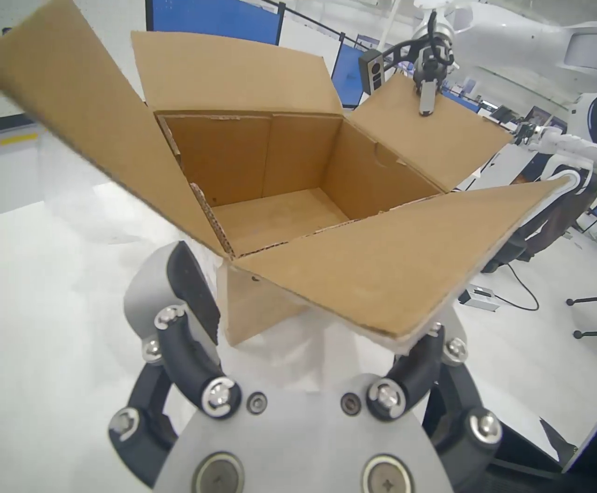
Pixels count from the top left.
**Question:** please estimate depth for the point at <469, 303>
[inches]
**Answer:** Roughly 55.5 in from the viewpoint.

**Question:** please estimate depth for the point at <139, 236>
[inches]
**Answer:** Roughly 12.7 in from the viewpoint.

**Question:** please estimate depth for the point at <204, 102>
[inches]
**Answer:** Roughly 11.5 in from the viewpoint.

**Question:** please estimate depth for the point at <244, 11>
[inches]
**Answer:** Roughly 79.2 in from the viewpoint.

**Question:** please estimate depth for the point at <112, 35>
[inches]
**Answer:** Roughly 57.1 in from the viewpoint.

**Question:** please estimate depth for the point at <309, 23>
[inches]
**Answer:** Roughly 106.8 in from the viewpoint.

